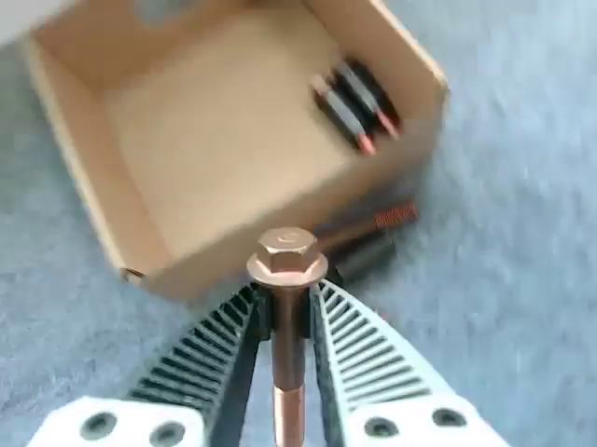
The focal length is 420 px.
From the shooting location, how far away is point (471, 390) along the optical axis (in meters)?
0.21

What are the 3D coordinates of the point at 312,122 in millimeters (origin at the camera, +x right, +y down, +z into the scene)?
(10, -65, 272)

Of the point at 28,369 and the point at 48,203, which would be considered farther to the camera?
the point at 48,203

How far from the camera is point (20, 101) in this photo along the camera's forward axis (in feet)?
1.09

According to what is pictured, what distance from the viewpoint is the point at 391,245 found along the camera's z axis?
231mm

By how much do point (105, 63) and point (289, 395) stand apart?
279mm

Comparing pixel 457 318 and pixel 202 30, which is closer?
pixel 457 318

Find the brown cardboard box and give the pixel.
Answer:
(80, 167)

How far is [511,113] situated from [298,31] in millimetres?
150

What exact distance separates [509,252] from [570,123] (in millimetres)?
85

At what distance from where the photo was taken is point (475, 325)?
0.22 meters

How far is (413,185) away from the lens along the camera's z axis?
9.65 inches

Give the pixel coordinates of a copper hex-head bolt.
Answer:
[287,264]

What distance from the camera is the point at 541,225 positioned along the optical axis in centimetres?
22.6

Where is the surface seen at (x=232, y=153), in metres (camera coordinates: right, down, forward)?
(-0.043, -0.046, 0.276)

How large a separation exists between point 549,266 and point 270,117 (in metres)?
0.19

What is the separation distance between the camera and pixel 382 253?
0.23m

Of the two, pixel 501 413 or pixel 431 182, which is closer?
pixel 501 413

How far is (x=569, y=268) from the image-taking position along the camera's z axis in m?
0.22
